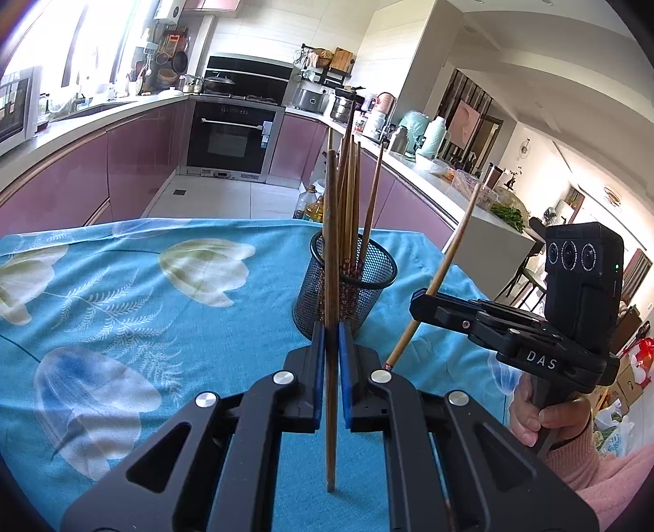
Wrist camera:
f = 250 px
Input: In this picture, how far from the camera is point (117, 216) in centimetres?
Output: 88.4 cm
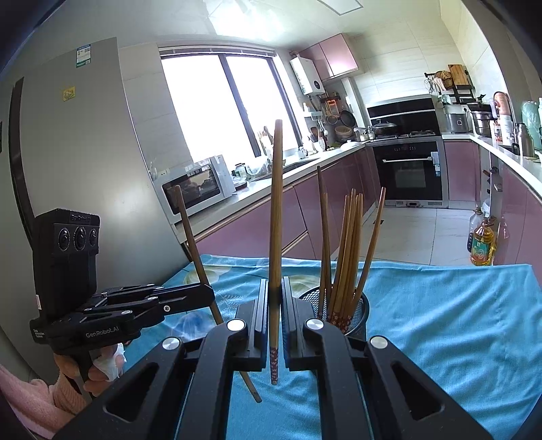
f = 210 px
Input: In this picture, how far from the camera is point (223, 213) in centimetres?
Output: 92.7 cm
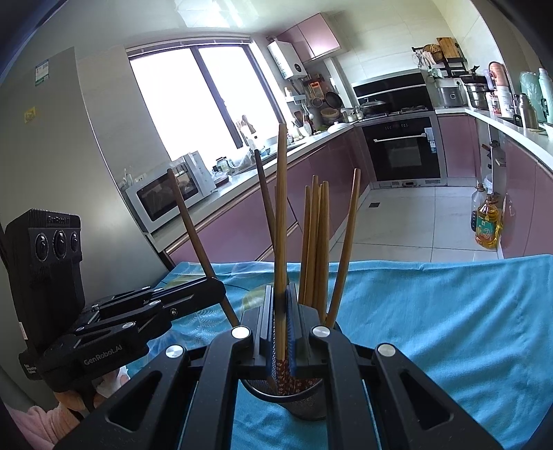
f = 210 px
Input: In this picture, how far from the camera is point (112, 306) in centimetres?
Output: 12.3 cm
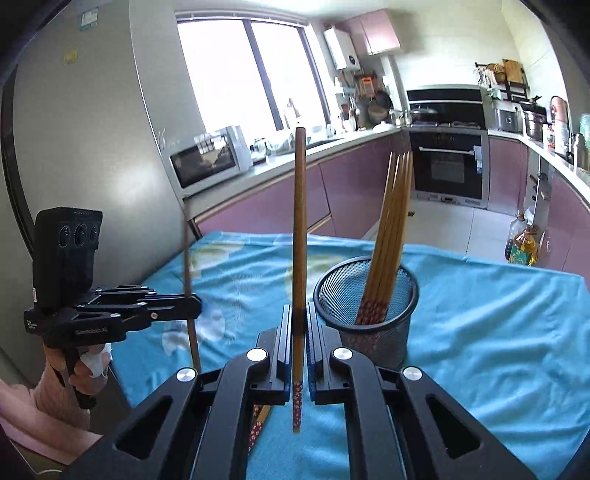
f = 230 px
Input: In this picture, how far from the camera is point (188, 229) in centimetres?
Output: 64.8 cm
